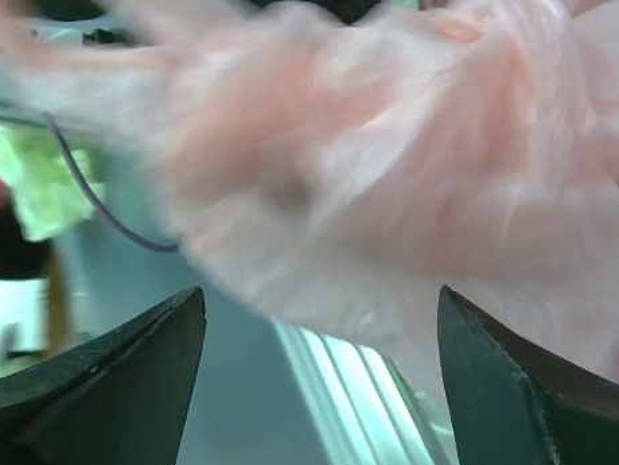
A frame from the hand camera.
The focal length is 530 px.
Q1. I'm trying to figure out if the surface at (94, 364) or the surface at (195, 448) is closer to the camera. Which?
A: the surface at (94, 364) B: the surface at (195, 448)
A1. A

Q2. How far is the surface at (172, 458) from where the picture was taken?
A: 12.4 cm B: 21.7 cm C: 7.0 cm D: 38.2 cm
A2. A

Q3. For this image, determine the depth of the surface at (163, 450).
A: 21.1 cm B: 11.7 cm C: 38.1 cm
A3. B

Q4. Could you tell me how far apart the surface at (54, 449) and the surface at (327, 399) really are?
A: 35.2 cm B: 21.6 cm C: 13.2 cm
A4. A

Q5. How far into the scene is the surface at (54, 449), counting from the camera?
A: 7.4 cm B: 1.6 cm C: 3.4 cm
A5. A

Q6. Please tell me the depth of the surface at (255, 364) as seen from the camera.
A: 81.2 cm B: 135.3 cm C: 48.7 cm
A6. C

Q7. Depth reading at the surface at (327, 399)?
A: 21.4 cm B: 40.8 cm
A7. B

